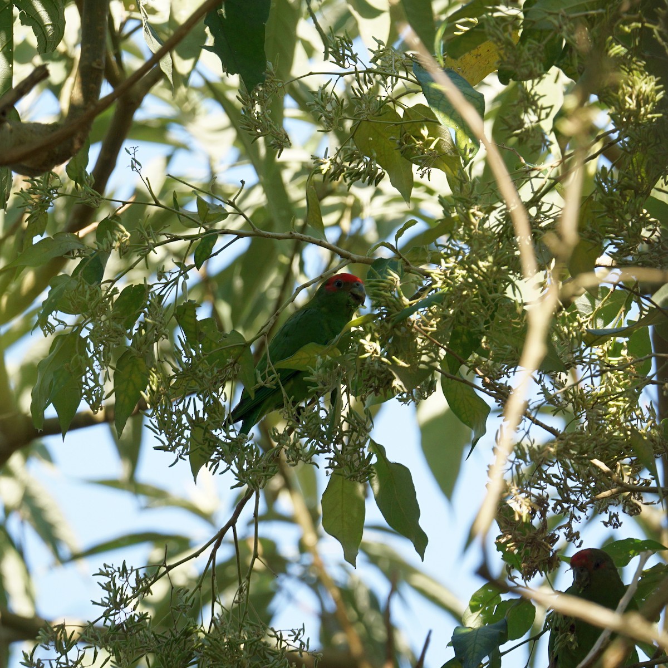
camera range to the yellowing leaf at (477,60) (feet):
4.3
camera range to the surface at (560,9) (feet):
3.8
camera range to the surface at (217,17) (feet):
4.5
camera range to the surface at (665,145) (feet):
3.9
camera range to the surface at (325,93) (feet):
4.2
